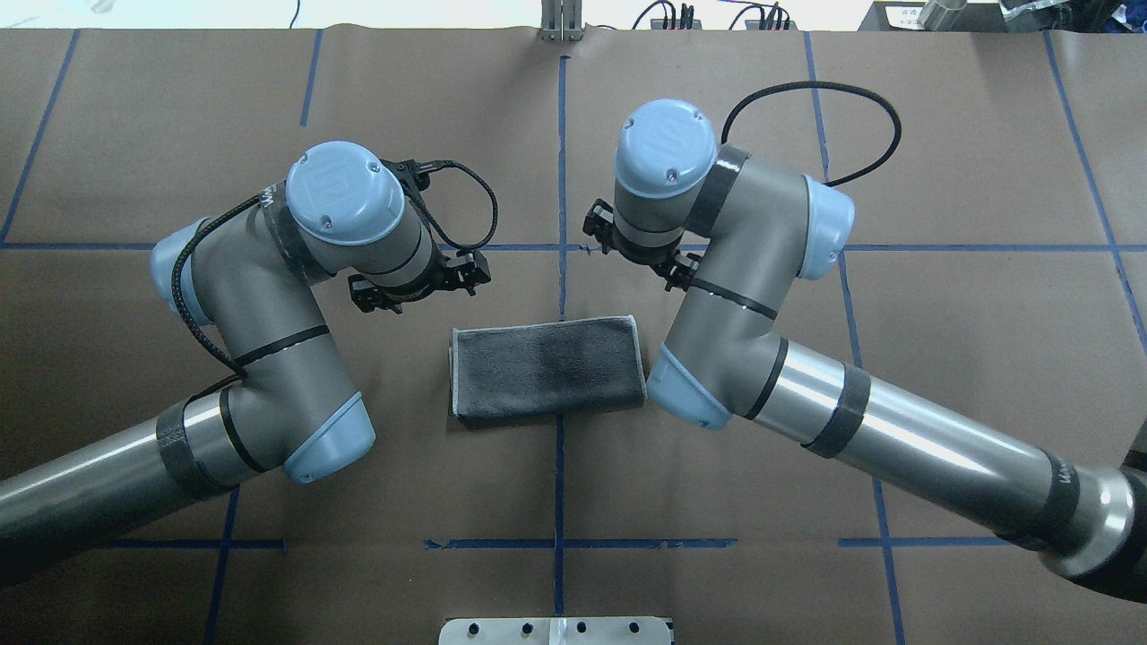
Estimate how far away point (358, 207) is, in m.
0.454
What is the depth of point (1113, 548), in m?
0.450
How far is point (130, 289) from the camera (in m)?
0.864
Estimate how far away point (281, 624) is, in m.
0.718
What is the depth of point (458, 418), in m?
0.806
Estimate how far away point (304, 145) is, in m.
0.949
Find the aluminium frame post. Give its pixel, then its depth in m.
(561, 20), 0.990 m
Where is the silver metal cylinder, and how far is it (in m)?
(936, 15), 1.079 m
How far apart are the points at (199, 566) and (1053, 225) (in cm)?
123.3
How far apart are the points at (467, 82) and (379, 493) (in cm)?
63.6
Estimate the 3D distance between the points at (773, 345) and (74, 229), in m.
0.974
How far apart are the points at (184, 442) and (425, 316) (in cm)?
41.2
